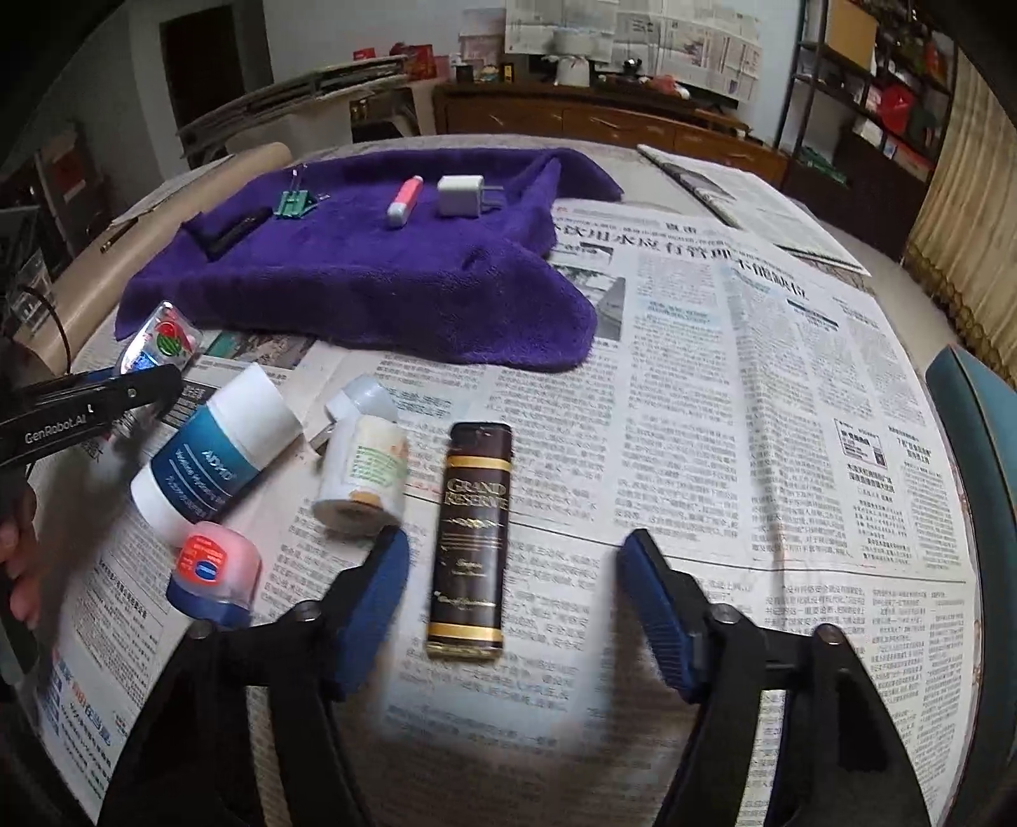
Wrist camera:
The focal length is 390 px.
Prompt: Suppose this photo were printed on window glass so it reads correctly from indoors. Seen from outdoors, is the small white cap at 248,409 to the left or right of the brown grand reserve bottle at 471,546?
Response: right

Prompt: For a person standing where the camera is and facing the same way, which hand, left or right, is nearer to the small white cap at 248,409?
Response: left

